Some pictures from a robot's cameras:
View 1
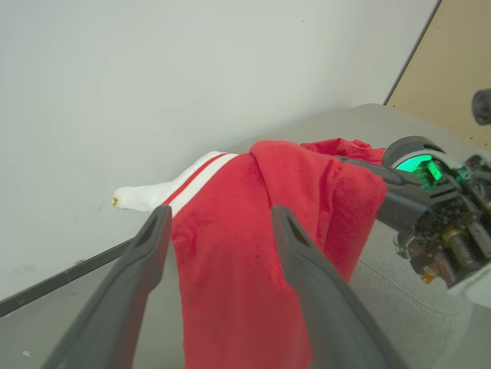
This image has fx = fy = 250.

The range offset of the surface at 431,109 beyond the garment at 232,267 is 122.7 cm.
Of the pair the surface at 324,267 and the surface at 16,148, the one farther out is the surface at 16,148.
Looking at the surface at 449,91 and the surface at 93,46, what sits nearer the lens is the surface at 93,46.
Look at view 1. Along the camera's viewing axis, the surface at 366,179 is 14.8 cm out.
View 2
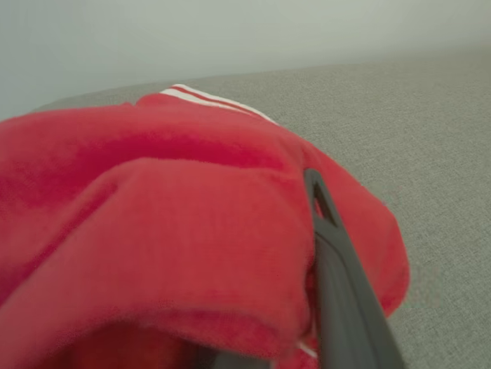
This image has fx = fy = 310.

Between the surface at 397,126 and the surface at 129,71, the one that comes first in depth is the surface at 397,126.
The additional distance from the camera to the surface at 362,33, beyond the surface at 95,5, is 8.7 cm.
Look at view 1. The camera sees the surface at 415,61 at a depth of 138.2 cm.
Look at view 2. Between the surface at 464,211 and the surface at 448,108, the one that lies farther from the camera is the surface at 448,108.
